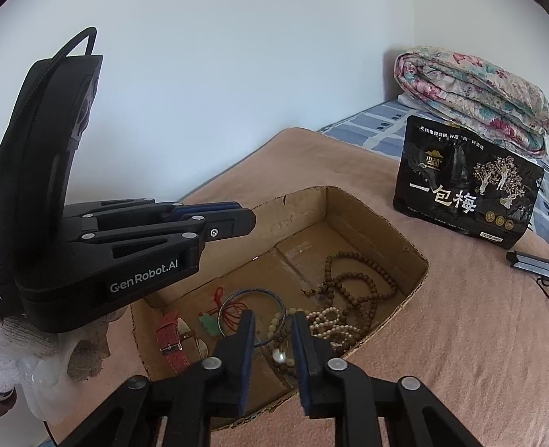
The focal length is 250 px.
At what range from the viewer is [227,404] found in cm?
5.6

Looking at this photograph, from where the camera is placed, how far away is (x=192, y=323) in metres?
0.238

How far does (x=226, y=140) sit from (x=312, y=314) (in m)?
0.370

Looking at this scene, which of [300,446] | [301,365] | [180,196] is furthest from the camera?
[180,196]

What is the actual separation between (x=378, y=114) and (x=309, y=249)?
0.717 m

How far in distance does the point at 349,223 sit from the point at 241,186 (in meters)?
0.210

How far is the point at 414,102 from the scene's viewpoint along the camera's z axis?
0.813m

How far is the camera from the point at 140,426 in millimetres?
41

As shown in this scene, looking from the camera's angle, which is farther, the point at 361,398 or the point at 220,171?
the point at 220,171

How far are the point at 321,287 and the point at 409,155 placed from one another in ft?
0.714

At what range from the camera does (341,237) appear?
0.308 metres

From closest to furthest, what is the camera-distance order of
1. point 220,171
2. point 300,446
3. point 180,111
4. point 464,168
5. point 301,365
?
point 301,365, point 300,446, point 464,168, point 180,111, point 220,171

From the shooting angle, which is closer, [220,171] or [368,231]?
[368,231]

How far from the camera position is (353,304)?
0.742 ft

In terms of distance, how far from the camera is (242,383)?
0.212ft

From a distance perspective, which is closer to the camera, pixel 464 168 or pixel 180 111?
pixel 464 168

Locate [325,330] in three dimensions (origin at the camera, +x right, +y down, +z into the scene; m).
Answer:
(0.050, 0.101, 0.215)

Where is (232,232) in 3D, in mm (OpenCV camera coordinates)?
(-27, 6, 159)

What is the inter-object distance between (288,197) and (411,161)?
184mm

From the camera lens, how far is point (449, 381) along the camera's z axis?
15.9 centimetres

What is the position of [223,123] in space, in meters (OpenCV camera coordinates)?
(-0.095, -0.193, 0.436)

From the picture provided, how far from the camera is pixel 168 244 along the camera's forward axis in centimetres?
9.7

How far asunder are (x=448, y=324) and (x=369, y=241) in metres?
0.138
